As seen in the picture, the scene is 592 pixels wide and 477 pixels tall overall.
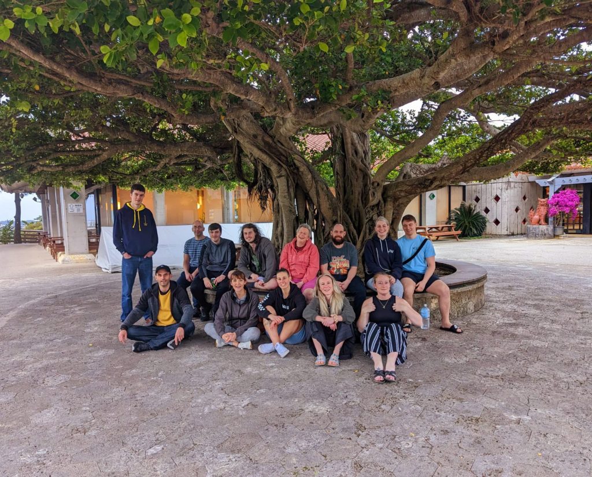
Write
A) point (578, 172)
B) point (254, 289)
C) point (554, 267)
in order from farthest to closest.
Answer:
point (578, 172) → point (554, 267) → point (254, 289)

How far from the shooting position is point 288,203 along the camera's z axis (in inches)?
276

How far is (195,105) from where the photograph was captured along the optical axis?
7074 millimetres

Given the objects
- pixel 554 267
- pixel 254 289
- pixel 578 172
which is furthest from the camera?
pixel 578 172

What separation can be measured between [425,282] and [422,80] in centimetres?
231

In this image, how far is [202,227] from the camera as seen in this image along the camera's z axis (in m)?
6.21

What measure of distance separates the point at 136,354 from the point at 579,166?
75.8 feet

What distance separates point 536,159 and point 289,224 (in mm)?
4941

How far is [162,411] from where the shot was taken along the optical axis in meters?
3.12

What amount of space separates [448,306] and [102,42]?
16.0 ft

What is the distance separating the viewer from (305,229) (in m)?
5.24

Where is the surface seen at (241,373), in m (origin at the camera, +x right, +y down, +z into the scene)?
(-0.50, 1.23, 3.84)

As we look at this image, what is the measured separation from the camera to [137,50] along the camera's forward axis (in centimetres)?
418

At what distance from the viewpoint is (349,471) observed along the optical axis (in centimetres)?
236

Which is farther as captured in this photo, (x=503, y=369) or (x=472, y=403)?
(x=503, y=369)

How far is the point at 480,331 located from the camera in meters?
5.02

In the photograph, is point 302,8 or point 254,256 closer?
point 302,8

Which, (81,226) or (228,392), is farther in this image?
(81,226)

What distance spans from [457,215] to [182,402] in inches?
845

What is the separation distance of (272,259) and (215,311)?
0.97 metres

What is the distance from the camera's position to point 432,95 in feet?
25.2

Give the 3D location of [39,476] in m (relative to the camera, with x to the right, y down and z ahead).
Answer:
(-1.44, 1.33, 2.36)

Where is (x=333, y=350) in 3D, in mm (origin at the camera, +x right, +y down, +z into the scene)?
(384, 1155, 4344)
